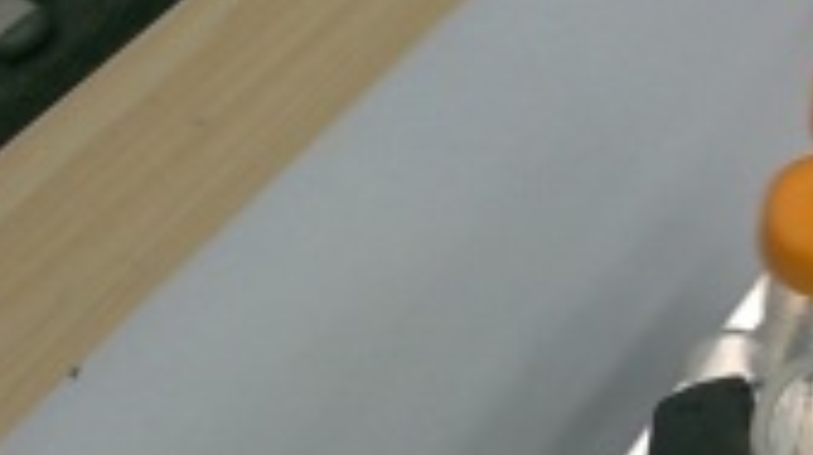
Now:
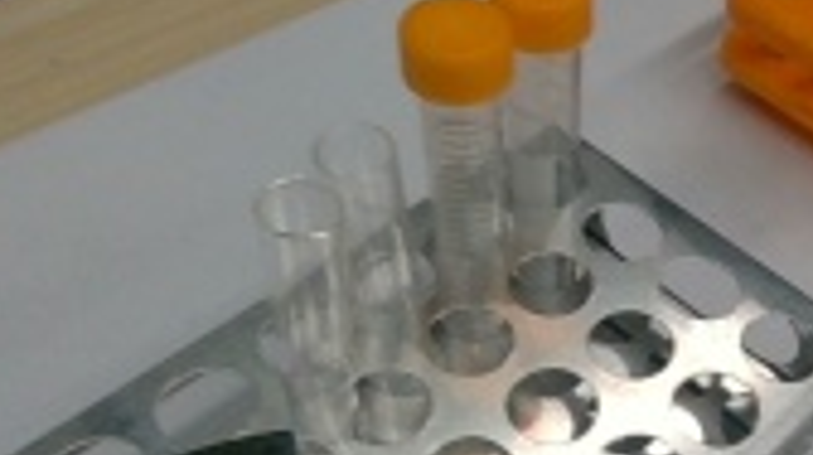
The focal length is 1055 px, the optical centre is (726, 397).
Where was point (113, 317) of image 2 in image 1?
[372, 435]
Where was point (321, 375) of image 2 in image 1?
out of view
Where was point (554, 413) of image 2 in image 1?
out of view
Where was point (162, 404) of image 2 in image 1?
out of view
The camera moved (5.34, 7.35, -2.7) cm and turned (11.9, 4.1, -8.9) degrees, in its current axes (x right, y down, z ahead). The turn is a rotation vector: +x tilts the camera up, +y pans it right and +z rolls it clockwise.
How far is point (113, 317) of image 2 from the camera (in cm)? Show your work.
In image 1: (372, 435)
Lens distortion: small
Corrected for the turn = (372, 435) rotated by (-11.9, -4.1, 8.9) degrees = (257, 597)
Disparity in y = 597 - 317 = 280 px
Pixels from centre = 597 - 397 = 200 px
Depth = (focal length * move down - pixels from centre * move ahead) / disparity = (1055 * 7.35 - 200 * (-2.7)) / 280 = (7754.25 - (-540)) / 280 = 8294.25 / 280 = 29.6 cm
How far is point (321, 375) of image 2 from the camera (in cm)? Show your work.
In image 1: out of view, so can't triangulate
Depth ≈ 21.0 cm
